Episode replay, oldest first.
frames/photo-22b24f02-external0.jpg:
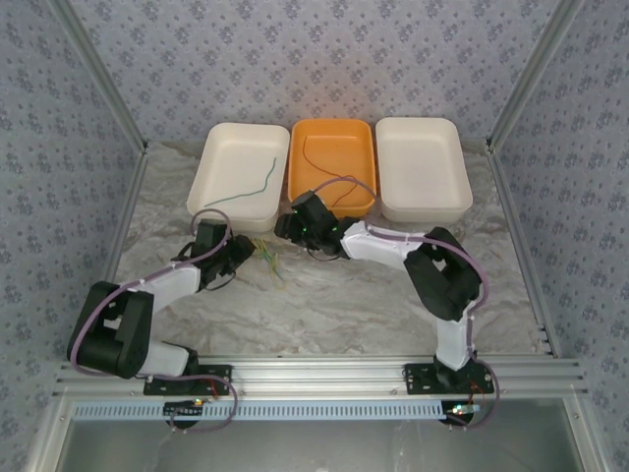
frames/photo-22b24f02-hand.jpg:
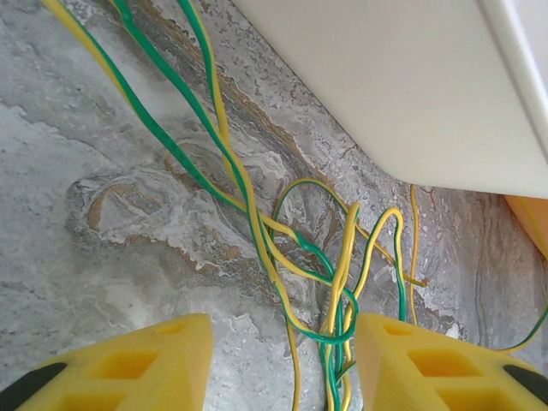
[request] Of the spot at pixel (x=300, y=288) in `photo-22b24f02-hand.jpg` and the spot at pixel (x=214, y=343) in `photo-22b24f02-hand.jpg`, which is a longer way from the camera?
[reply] the spot at pixel (x=300, y=288) in `photo-22b24f02-hand.jpg`
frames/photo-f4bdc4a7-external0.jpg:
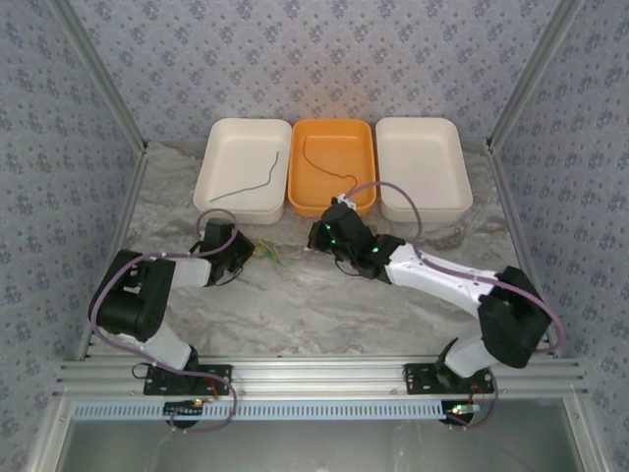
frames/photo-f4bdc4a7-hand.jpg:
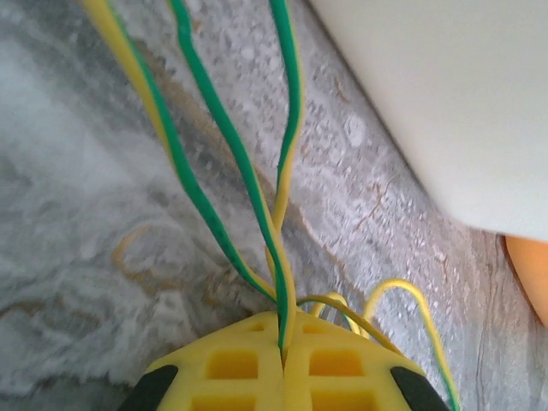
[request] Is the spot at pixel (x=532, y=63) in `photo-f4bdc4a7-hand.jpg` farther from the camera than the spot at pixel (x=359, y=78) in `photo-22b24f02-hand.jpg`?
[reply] no
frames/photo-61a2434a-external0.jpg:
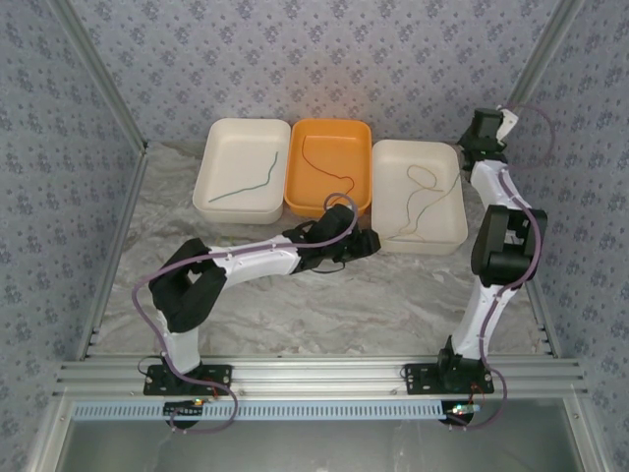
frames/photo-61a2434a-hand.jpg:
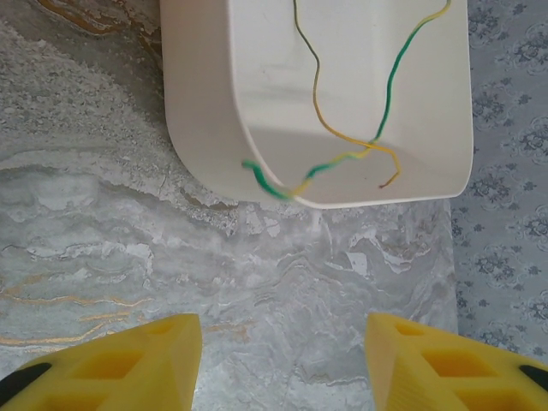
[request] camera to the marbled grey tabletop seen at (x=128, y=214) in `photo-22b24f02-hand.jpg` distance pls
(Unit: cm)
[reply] 9.9 cm
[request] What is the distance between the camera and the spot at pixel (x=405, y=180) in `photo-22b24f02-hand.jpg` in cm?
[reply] 15.5 cm
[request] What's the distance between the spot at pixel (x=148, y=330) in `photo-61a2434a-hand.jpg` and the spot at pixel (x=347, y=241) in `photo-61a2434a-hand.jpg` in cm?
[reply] 23.1 cm
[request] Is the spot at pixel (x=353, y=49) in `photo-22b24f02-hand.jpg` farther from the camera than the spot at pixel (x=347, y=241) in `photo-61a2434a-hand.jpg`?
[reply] no
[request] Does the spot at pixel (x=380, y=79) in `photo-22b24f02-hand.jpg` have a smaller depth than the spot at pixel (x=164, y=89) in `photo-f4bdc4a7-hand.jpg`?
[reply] no
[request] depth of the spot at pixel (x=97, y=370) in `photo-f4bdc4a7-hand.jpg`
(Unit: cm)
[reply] 6.7 cm
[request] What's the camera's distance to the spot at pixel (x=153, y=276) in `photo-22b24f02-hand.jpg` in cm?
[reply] 10.4 cm
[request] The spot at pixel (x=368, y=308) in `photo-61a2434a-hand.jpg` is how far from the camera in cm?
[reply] 31.3 cm
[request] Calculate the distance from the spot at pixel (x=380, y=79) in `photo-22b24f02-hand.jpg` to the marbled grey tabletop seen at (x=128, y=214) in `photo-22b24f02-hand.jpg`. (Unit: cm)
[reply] 8.3 cm
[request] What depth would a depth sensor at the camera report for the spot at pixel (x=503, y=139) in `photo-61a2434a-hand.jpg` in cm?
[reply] 46.2 cm
